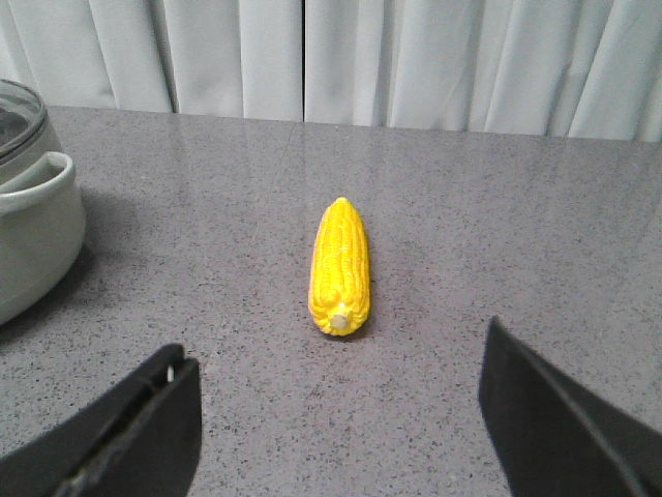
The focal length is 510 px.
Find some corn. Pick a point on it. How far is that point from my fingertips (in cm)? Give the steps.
Where the fingertips would meet: pixel (340, 376), depth ≈ 11.7 cm
Corn: pixel (338, 292), depth ≈ 38.4 cm
Ahead = object depth − fingertip depth = 38.4 − 11.7 = 26.7 cm
Right of the fingertips ≈ 0.5 cm
Down from the fingertips ≈ 1.0 cm
Distance = √(ahead² + right² + down²) = √(26.7² + 0.5² + 1.0²) = 26.7 cm
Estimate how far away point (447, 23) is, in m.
0.66
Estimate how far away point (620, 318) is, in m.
0.44
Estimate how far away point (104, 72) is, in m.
0.75
